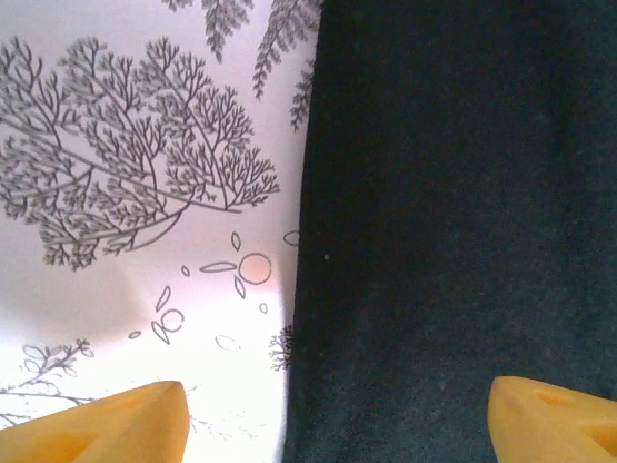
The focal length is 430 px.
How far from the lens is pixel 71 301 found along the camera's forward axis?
0.357ft

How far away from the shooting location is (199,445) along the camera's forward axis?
4.90 inches

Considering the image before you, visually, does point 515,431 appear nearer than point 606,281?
Yes

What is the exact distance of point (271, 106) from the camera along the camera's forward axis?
0.378 feet

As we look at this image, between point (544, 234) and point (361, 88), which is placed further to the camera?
point (544, 234)

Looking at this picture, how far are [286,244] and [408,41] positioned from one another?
66 millimetres

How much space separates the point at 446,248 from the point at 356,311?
35mm

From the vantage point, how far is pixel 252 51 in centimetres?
11.2

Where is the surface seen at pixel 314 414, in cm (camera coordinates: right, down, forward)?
(0.2, 5.7, 13.3)

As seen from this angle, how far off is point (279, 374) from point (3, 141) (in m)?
0.091

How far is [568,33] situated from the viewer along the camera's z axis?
13.6 centimetres

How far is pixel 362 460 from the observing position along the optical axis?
0.141 m

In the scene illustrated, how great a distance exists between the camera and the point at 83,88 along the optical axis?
0.102 m

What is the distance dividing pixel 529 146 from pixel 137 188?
119 mm

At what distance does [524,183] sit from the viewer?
139 millimetres

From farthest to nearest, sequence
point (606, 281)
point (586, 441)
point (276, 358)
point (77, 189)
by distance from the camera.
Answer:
point (606, 281)
point (276, 358)
point (77, 189)
point (586, 441)

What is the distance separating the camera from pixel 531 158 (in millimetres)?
138

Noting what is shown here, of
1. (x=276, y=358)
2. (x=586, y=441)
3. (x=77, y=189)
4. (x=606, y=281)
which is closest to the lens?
(x=586, y=441)

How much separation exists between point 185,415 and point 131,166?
0.060 metres

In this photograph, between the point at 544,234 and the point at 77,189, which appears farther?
the point at 544,234

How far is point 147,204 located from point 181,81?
31 mm

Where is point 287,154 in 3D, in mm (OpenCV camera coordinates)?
(-6, -21, 118)

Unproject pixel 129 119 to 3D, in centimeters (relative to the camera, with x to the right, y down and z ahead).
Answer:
(-4.3, -2.7, 10.6)
